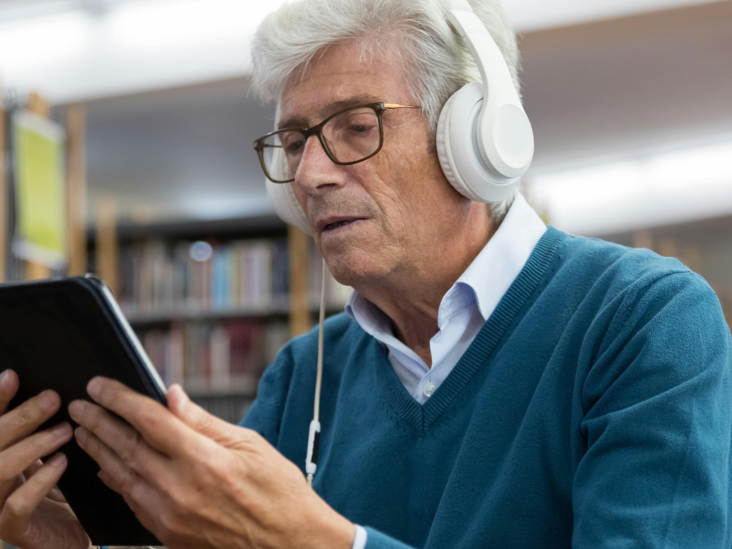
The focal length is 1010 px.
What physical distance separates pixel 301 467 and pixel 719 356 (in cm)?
54

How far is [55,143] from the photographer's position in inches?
149

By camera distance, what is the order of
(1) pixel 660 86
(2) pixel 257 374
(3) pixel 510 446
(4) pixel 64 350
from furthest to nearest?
(1) pixel 660 86, (2) pixel 257 374, (3) pixel 510 446, (4) pixel 64 350

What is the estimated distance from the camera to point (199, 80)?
16.3 feet

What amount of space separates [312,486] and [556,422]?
0.31m

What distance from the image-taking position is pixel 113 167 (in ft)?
23.0

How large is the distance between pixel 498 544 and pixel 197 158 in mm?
6156

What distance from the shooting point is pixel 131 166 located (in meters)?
7.04

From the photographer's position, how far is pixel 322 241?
117 centimetres

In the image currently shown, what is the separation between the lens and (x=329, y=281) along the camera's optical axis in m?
4.64

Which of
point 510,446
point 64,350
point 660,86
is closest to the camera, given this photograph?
point 64,350

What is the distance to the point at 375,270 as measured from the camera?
1.13 metres

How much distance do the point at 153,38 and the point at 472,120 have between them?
432 cm

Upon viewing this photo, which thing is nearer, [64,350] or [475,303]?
[64,350]

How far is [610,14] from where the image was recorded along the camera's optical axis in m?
4.47

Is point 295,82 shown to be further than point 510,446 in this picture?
Yes

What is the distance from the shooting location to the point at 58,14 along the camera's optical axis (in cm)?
523

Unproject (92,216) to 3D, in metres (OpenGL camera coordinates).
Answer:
(-2.08, 0.44, -7.63)

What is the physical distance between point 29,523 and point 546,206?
4.10m

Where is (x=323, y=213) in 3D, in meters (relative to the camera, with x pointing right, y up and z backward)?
(-0.05, 0.07, -1.16)

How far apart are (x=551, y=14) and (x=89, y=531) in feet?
13.2

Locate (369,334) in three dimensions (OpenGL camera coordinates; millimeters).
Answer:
(4, -73, -1230)

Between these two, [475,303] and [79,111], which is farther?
[79,111]
